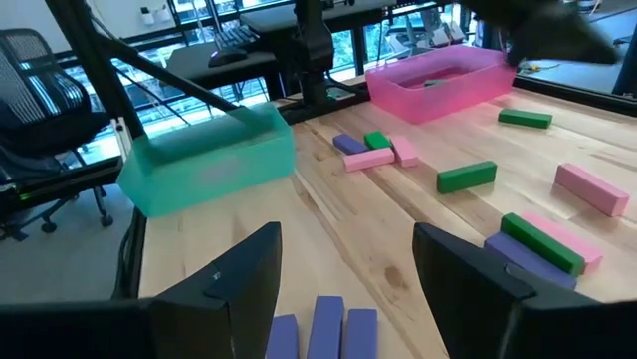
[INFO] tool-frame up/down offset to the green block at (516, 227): 9.8 cm down.
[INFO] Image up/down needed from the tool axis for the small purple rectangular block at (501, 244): Down.
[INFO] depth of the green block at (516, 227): 31.3 cm.
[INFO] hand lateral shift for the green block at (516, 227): 17.4 cm to the right.
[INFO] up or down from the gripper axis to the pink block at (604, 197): Down.
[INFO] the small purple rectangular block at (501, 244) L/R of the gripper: Right.
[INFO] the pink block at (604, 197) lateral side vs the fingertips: Right.
